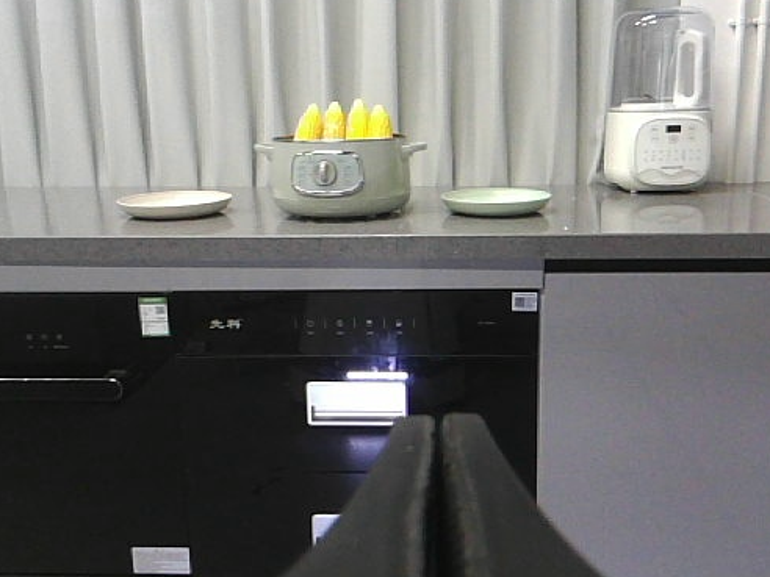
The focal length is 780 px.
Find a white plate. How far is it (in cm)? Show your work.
Position in the image: (521, 205)
Edges: (445, 202), (546, 202)
Apparent size = 546 - 445 = 101 px
Real size ≈ 17.5 cm
Distance = focal length × real size / apparent size = 780 × 17.5 / 101 = 135.1 cm
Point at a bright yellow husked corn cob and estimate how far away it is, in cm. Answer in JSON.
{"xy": [337, 124], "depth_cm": 143.8}
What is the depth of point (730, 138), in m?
1.749
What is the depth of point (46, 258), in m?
1.221
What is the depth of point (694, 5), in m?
1.705
